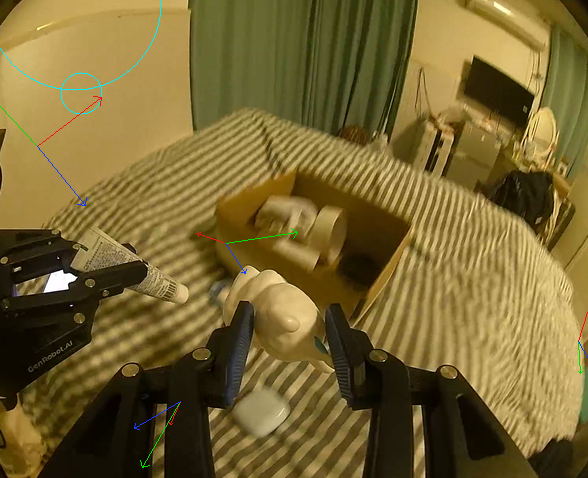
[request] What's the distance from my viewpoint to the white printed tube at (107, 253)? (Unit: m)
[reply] 0.127 metres
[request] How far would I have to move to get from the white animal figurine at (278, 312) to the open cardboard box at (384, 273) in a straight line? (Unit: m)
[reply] 0.180 metres
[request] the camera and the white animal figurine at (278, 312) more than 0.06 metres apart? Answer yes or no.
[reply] Yes
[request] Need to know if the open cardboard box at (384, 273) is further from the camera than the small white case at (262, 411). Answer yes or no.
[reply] Yes
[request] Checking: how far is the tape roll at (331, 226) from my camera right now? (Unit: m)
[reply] 0.352 metres
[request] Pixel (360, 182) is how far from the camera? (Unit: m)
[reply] 0.520 metres
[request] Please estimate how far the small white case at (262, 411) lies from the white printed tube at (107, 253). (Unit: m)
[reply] 0.200 metres
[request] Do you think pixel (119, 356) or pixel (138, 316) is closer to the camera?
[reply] Pixel (119, 356)
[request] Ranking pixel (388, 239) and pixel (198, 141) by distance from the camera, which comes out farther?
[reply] Pixel (198, 141)
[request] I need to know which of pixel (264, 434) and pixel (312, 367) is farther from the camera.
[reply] Pixel (312, 367)
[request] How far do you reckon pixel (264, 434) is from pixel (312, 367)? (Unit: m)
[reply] 0.095 metres
